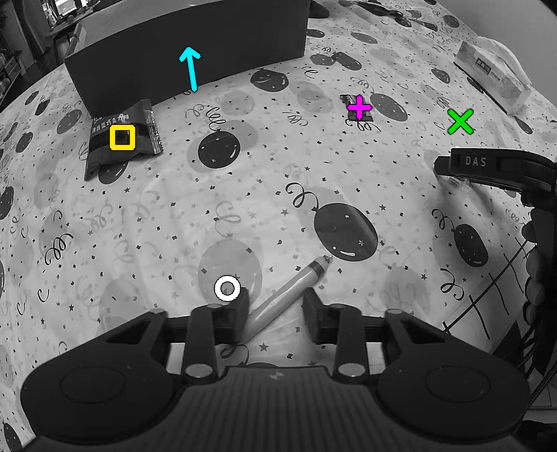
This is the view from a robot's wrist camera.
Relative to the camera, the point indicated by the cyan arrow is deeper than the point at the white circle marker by 39 mm.
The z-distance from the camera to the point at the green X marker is 271 mm.
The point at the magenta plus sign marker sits 248 mm from the camera.
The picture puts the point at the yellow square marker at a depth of 197 mm.
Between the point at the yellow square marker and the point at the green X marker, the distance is 409 mm.
